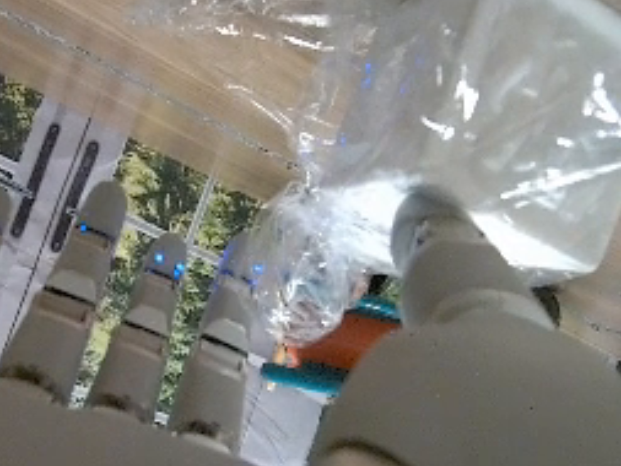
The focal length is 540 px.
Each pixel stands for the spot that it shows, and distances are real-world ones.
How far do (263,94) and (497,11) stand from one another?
18.2 cm

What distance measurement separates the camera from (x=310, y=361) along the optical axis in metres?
0.534

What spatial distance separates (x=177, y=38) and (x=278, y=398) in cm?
55.9

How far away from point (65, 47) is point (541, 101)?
0.316 metres

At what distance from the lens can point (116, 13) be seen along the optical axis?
260 mm

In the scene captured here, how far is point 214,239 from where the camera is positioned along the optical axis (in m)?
0.677

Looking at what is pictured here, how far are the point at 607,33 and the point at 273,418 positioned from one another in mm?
663

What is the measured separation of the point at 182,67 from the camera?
11.75 inches

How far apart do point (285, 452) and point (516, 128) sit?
2.250 feet

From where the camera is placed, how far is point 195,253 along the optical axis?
2.183 ft

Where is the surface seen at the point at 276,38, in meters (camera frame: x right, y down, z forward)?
(-0.015, -0.069, 0.217)

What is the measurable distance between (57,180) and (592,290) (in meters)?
0.512

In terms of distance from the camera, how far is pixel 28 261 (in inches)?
22.30

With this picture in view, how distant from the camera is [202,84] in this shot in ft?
1.040

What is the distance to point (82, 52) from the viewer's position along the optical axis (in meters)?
0.344

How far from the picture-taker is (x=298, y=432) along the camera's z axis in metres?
0.750

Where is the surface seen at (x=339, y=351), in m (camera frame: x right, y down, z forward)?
(0.025, 0.107, 0.538)

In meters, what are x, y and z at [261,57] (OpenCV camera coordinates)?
(-0.024, -0.071, 0.247)
